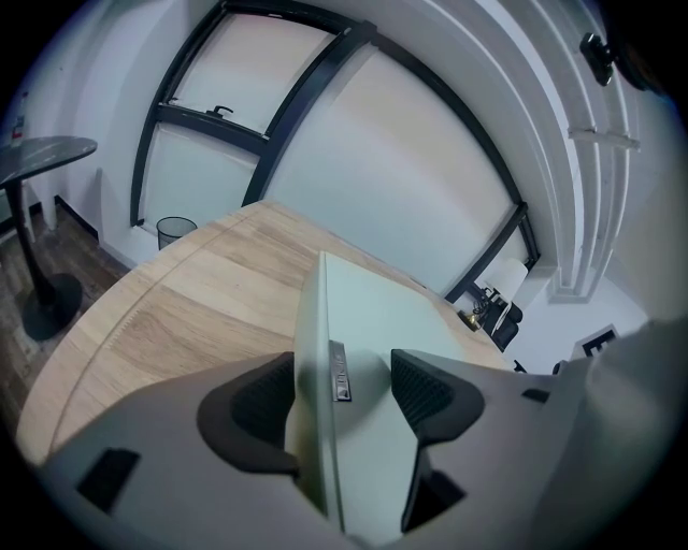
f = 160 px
* **the board at <361, 353> / the point at <272, 261> distance:** 0.182 m
* **depth offset the point at <448, 260> relative to the point at <243, 264>:** 0.888 m
* **Distance (the point at <448, 260>, the point at <243, 233>):** 1.254 m
* **closest between the board at <361, 353> and the point at <243, 233>:** the board at <361, 353>
* **the point at <272, 261> distance from lens:** 0.222 m
* **the point at <357, 411> depth value:** 0.068 m
